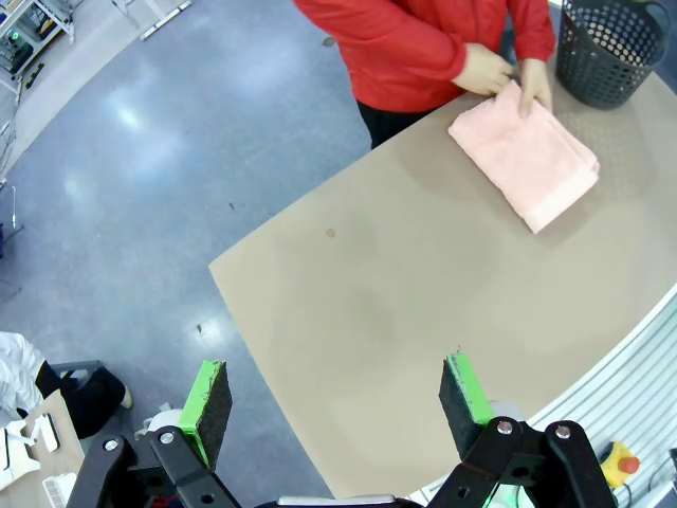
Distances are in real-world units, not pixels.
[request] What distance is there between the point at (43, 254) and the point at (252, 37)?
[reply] My estimate is 2.09 meters.
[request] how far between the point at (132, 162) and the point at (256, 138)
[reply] roughly 0.89 meters
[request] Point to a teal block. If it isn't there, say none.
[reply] none
